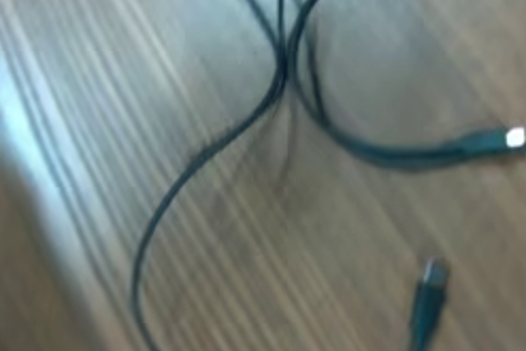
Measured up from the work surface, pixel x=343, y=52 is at 0.0 cm.
